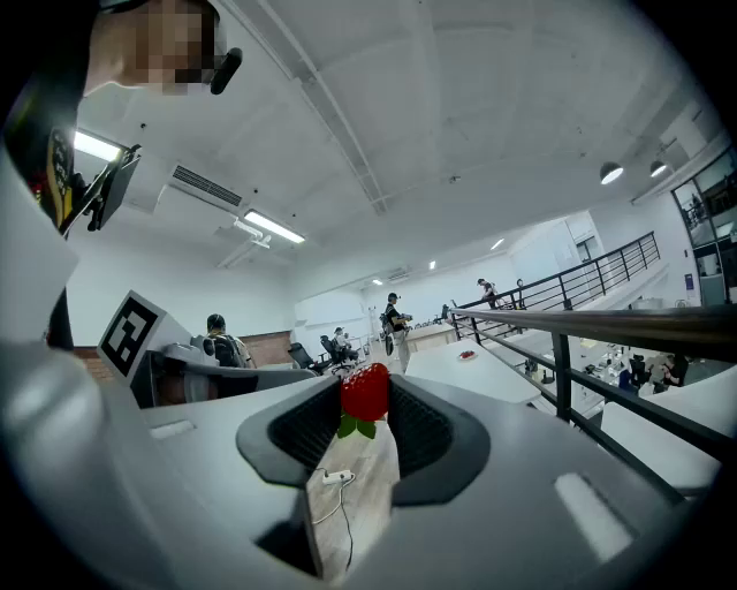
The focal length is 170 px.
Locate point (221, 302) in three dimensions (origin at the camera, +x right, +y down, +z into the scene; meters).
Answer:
(-2.719, 0.190, 2.682)

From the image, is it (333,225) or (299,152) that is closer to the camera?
(299,152)

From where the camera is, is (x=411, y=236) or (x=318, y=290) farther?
(x=318, y=290)

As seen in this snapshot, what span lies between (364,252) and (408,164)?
1.992m

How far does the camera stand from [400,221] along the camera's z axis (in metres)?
3.593

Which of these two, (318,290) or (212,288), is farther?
(318,290)

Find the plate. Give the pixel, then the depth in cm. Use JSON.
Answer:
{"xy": [465, 354], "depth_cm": 108.0}

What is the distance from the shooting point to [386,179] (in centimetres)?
286.1

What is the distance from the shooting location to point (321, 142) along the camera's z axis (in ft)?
5.970

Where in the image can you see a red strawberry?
[366,393]

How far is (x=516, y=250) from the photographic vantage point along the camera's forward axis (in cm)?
580.3

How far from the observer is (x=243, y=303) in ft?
10.241

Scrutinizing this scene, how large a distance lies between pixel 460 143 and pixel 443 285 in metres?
5.741

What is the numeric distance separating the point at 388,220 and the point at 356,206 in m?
0.782

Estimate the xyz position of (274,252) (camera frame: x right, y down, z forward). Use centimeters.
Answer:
(-224.8, -95.1, 386.0)

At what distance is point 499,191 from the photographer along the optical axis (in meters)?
2.901

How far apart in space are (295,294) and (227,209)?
285.9 cm

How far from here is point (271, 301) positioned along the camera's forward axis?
381.3 centimetres

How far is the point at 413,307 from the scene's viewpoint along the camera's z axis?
763.1 centimetres
